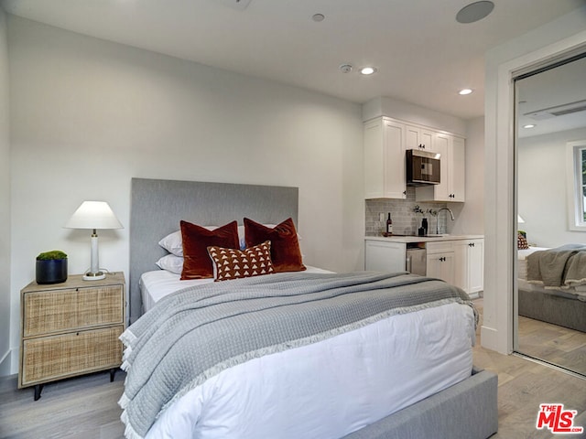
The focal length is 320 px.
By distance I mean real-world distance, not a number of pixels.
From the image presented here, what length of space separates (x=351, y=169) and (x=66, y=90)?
302cm

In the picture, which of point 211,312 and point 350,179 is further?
point 350,179

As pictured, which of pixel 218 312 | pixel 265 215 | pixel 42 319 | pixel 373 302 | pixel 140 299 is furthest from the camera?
pixel 265 215

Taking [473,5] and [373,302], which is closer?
[373,302]

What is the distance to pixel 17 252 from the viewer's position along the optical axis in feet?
7.78

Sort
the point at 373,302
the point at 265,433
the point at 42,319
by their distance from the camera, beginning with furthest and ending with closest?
the point at 42,319, the point at 373,302, the point at 265,433

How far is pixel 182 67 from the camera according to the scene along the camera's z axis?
3.00 m

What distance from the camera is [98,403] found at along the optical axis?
2.01 m

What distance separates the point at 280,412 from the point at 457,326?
1.10 m

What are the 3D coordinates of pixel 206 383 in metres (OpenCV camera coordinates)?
(-0.28, 0.54, 1.04)

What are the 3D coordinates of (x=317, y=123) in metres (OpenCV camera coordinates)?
(0.29, -1.16, 3.80)

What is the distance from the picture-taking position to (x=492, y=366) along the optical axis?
2521mm

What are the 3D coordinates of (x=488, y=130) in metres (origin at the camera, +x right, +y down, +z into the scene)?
(1.75, -0.80, 2.85)

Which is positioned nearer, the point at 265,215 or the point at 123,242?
the point at 123,242

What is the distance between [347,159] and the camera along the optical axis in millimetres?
4055

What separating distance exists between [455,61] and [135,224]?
3.30m

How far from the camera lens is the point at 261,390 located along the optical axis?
1092mm

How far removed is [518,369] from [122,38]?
4.16 meters

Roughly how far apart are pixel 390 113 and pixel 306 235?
185 cm

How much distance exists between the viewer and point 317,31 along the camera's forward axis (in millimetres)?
2547

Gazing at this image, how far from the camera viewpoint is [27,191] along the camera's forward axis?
7.88 feet

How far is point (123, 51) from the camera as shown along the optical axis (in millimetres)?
2740

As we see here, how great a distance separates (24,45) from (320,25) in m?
2.24
